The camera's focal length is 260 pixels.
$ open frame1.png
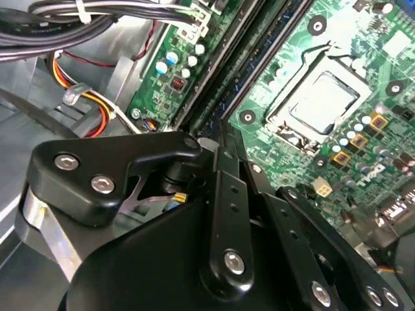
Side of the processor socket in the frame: right.
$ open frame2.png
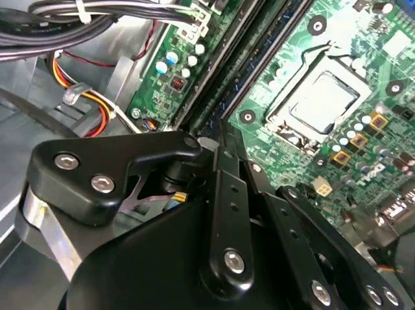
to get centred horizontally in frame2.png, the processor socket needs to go left.
